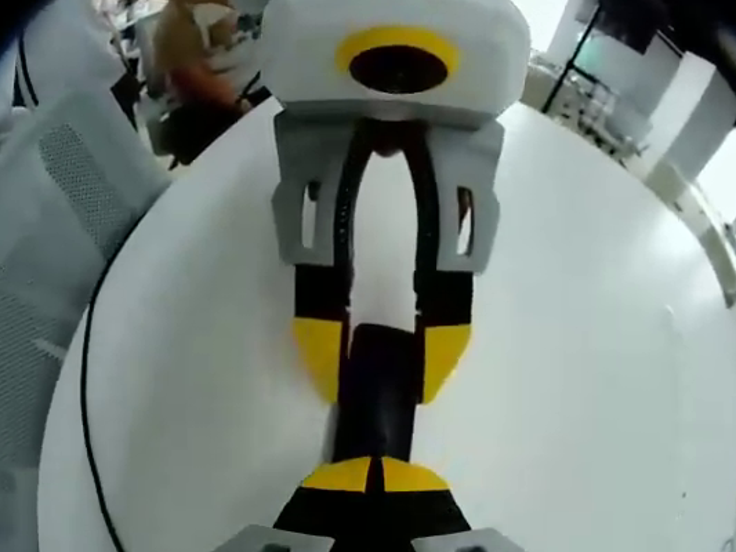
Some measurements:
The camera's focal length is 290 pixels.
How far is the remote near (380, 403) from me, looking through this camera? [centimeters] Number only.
12.8
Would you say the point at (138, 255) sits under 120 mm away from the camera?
no
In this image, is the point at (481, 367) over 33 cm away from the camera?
no
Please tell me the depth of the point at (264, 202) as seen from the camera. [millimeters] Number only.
215
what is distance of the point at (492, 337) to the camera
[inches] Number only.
6.9
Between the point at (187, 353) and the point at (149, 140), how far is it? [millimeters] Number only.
998
